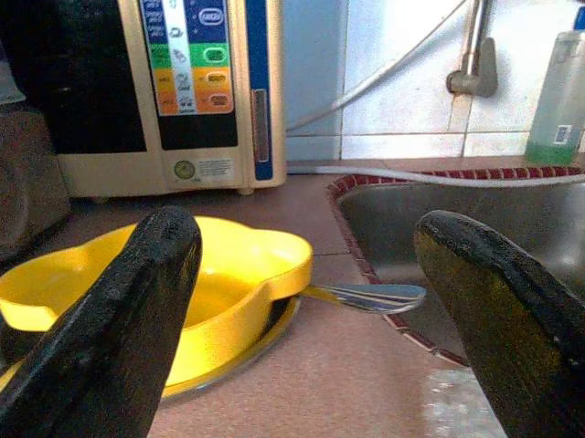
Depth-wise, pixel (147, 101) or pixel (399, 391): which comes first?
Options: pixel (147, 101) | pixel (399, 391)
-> pixel (399, 391)
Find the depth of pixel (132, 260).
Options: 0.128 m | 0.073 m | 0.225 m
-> 0.073 m
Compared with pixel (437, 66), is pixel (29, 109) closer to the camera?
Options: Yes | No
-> Yes
